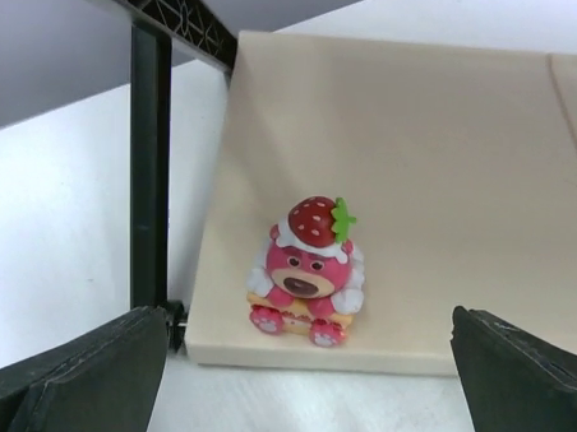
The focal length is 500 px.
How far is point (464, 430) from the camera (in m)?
0.25
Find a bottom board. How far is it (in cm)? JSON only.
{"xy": [444, 143], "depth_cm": 31.2}
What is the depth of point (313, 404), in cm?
25.1
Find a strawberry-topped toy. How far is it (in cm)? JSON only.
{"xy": [305, 283], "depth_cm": 21.0}
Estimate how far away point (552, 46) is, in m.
0.41
